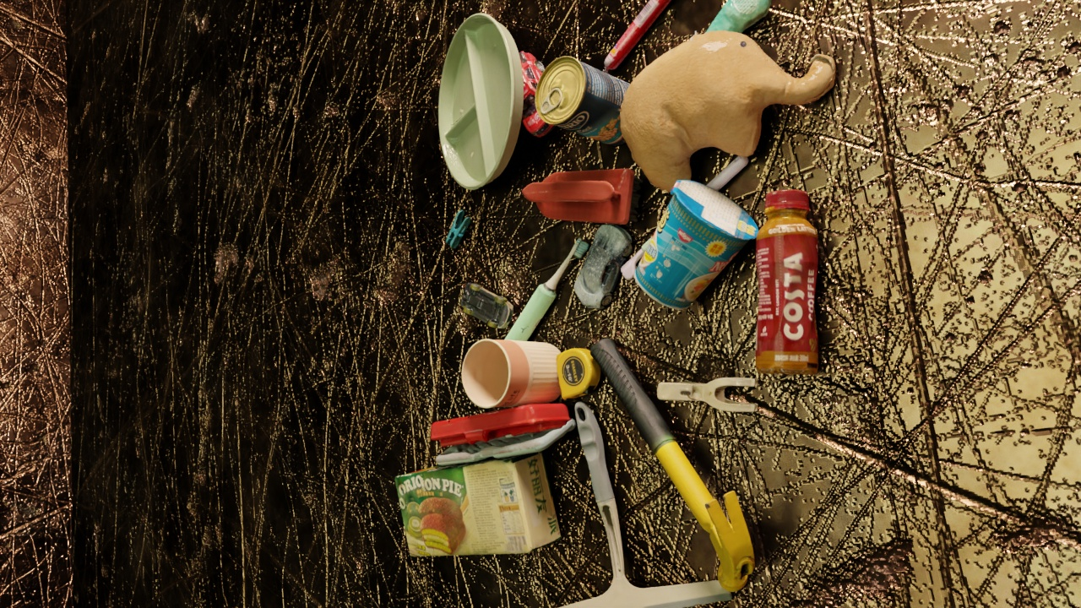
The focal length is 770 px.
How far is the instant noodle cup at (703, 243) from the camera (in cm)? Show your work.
Endpoints: (723, 194), (667, 306)
Actual size ≈ 13.1 cm
Apparent size = sqrt((723 - 667)^2 + (306 - 194)^2) = 125 px
Distance from the camera = focal length * actual size / apparent size = 770 * 13.1 / 125 = 80.7 cm
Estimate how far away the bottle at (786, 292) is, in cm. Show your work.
Endpoints: (787, 190), (786, 373)
Actual size ≈ 17.6 cm
Apparent size = sqrt((787 - 786)^2 + (373 - 190)^2) = 183 px
Distance from the camera = focal length * actual size / apparent size = 770 * 17.6 / 183 = 74.1 cm
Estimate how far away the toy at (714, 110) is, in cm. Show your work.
Endpoints: (638, 165), (829, 56)
Actual size ≈ 22.7 cm
Apparent size = sqrt((829 - 638)^2 + (165 - 56)^2) = 220 px
Distance from the camera = focal length * actual size / apparent size = 770 * 22.7 / 220 = 79.5 cm
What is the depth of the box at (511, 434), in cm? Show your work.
Endpoints: (440, 445), (573, 421)
Actual size ≈ 17.0 cm
Apparent size = sqrt((573 - 440)^2 + (445 - 421)^2) = 135 px
Distance from the camera = focal length * actual size / apparent size = 770 * 17.0 / 135 = 97.0 cm
